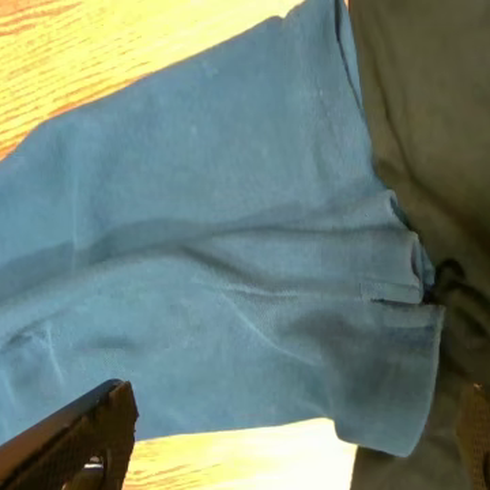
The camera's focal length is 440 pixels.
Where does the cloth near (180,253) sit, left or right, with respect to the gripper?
left

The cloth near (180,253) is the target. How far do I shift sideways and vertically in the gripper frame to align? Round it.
left: 0.06m, then down: 0.03m

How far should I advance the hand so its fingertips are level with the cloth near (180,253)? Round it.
around 0.14m

